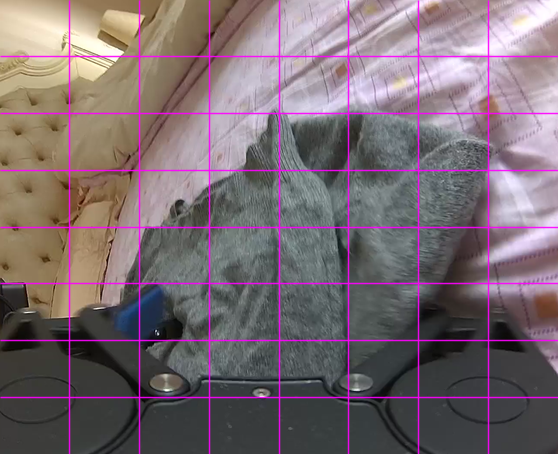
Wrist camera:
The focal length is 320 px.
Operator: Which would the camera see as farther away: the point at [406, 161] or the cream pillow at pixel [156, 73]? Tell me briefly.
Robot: The cream pillow at pixel [156, 73].
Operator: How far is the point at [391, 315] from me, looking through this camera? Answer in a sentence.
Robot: It's 9.7 centimeters away.
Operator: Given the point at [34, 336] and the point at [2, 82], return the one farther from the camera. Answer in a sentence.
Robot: The point at [2, 82] is deeper.
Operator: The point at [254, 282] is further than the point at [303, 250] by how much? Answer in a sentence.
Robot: I'd say 5.4 centimeters.
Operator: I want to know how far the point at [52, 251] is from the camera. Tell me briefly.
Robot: Roughly 98.5 centimeters.
